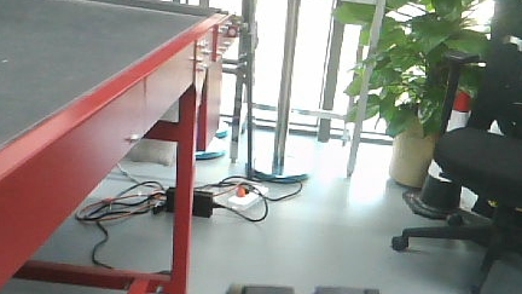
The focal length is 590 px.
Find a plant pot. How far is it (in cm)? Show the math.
Position in the image: (413, 148)
Edges: (406, 186), (417, 124)
Apparent span = sqrt((417 - 406)^2 + (186 - 124)^2) = 63 px
Physical span ≈ 29.3 cm
Distance from the camera = focal length * physical span / apparent span = 590 * 29.3 / 63 = 274.4 cm
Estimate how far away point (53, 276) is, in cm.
151.0
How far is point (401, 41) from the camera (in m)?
2.60
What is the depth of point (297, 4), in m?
2.43
